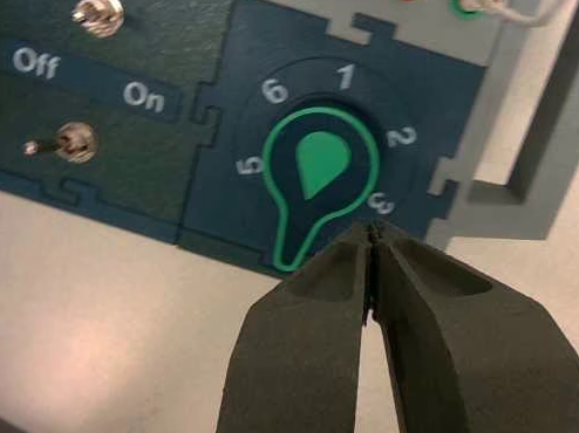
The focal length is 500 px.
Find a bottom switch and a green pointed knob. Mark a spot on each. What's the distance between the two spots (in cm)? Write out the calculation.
Bottom switch: pixel (68, 142), depth ≈ 20.5 cm
Green pointed knob: pixel (311, 179), depth ≈ 18.0 cm
Difference across the image ≈ 10.3 cm
Depth difference = 20.5 - 18.0 = 2.5 cm
Distance = √(difference across the image² + depth difference²) = √(10.3² + 2.5²) = 10.6 cm
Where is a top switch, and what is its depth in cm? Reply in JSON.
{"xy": [97, 12], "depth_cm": 19.1}
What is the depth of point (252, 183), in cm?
20.4
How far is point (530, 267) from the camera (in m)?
0.29
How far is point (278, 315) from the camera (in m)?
0.08
